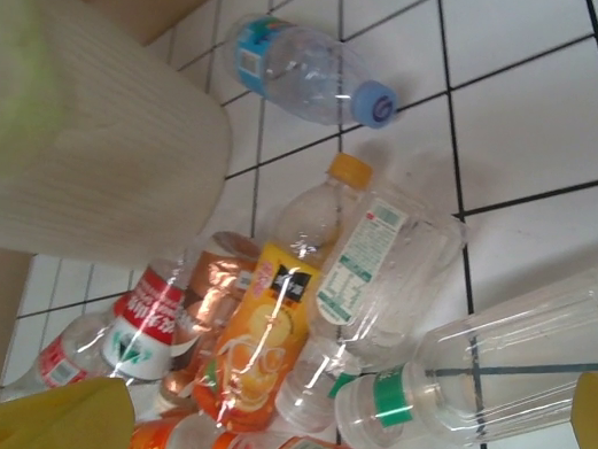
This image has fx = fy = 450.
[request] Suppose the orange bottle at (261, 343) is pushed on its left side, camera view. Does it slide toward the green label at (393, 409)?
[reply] Yes
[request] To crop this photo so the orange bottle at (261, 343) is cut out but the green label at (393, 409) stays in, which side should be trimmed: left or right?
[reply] Left
